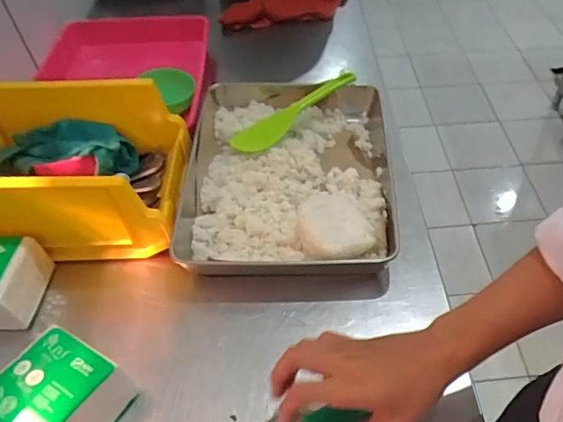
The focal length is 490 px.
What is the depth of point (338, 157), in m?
0.67
